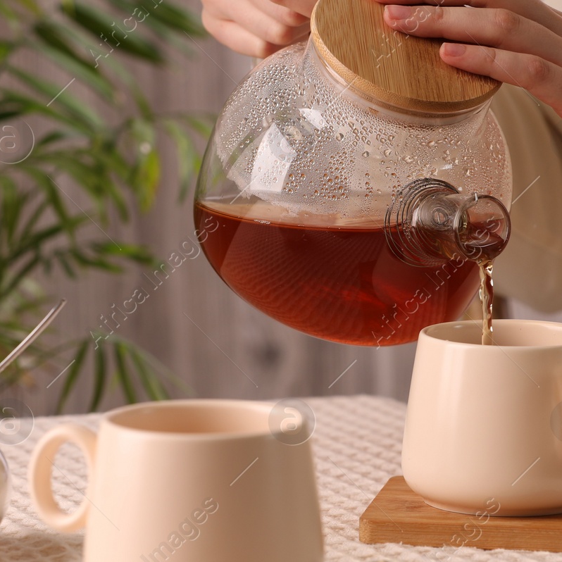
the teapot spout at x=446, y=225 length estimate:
0.057 m
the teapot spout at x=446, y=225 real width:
0.036 m
